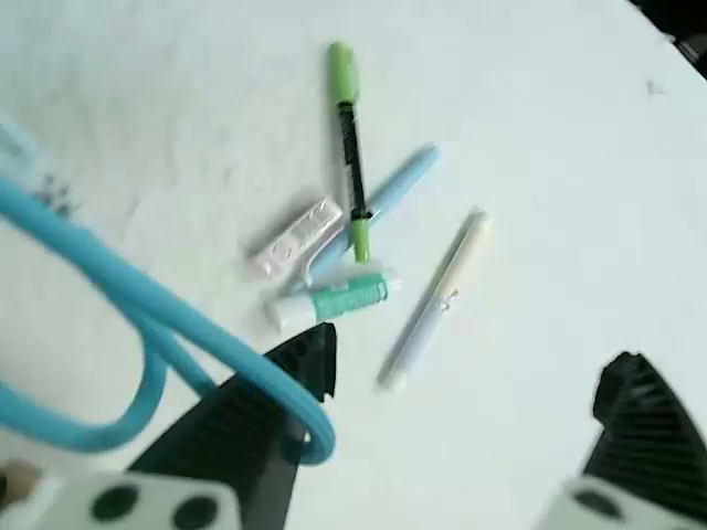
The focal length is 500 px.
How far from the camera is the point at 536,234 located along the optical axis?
0.381 meters

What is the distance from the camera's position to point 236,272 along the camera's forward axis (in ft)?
0.927

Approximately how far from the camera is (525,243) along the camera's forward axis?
376mm

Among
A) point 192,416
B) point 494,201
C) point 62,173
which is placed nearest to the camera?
point 192,416

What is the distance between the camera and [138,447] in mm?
256

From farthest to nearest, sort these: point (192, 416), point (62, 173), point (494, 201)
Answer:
point (494, 201), point (62, 173), point (192, 416)

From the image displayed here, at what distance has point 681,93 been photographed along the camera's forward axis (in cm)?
46.6

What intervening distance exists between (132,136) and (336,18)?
0.148 metres

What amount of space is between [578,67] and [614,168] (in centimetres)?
8.8

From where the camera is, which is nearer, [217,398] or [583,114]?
[217,398]

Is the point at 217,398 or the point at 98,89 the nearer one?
the point at 217,398

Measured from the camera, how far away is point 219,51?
286mm

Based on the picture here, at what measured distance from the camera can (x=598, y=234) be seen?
409mm

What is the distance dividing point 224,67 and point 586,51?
0.302 m

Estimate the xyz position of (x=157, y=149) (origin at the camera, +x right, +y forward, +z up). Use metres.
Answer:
(-0.102, 0.269, 0.059)

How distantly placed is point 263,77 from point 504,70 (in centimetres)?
18.8

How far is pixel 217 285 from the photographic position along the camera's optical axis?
0.278 m

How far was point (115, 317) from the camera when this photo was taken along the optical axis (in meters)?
0.255

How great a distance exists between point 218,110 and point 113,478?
9.51 inches

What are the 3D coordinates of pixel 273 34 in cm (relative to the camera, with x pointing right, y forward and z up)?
(-4.4, 30.1, 13.4)

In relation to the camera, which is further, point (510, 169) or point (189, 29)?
point (510, 169)

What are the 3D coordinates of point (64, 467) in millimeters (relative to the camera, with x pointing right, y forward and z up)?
(-135, 240, -100)

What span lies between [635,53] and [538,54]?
117 mm
